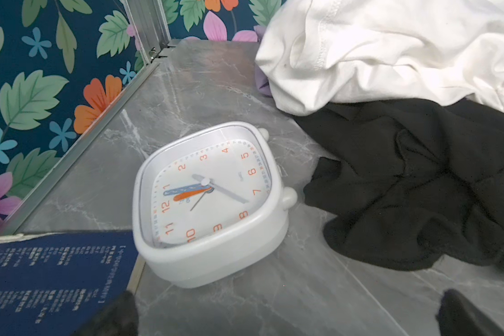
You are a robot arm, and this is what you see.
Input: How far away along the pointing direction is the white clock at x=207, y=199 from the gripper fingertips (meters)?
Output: It's 0.093m.
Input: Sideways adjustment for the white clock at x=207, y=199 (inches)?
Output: Roughly 2.0in to the left.
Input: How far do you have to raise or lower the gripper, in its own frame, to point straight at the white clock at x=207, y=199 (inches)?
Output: It's 1.2in down in the gripper's frame.
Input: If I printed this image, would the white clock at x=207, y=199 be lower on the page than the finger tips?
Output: No.
